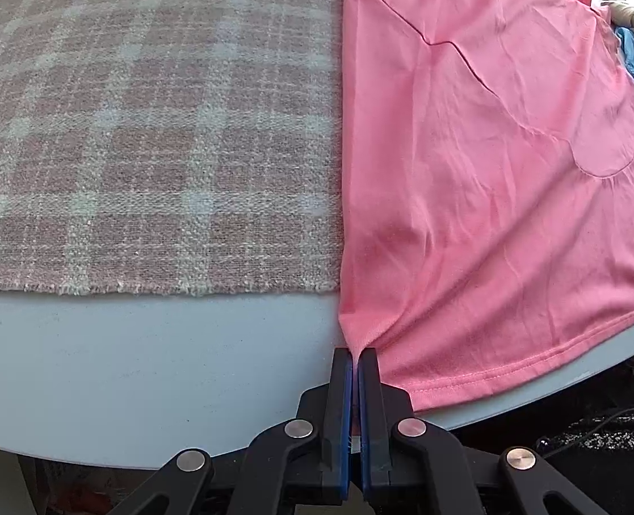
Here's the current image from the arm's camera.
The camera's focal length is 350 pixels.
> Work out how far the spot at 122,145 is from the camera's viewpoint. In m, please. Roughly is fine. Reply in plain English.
I'd say 0.13 m.
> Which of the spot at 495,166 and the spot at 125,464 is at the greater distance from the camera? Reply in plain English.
Probably the spot at 495,166.
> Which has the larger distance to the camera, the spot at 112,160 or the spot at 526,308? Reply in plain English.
The spot at 526,308 is further away.
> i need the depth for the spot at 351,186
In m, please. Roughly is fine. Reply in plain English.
Roughly 0.16 m from the viewpoint.
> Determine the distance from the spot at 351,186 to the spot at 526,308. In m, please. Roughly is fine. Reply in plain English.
Estimated: 0.12 m.
